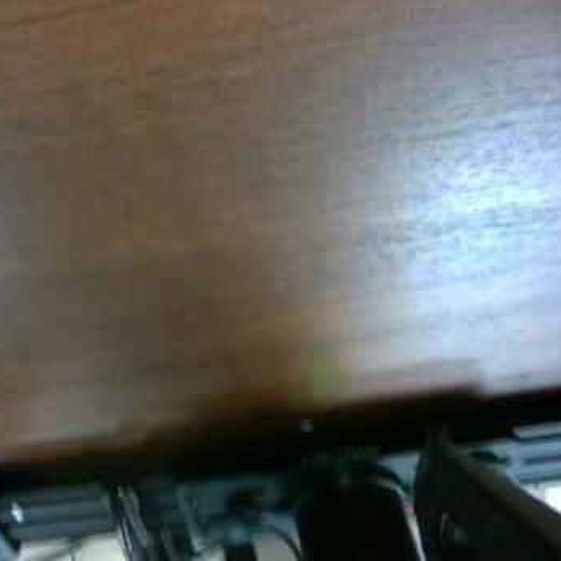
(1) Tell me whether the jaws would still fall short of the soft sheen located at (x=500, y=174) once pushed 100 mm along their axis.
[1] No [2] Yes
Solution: 2
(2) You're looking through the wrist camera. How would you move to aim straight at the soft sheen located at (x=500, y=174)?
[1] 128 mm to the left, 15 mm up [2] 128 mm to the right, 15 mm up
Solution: 2
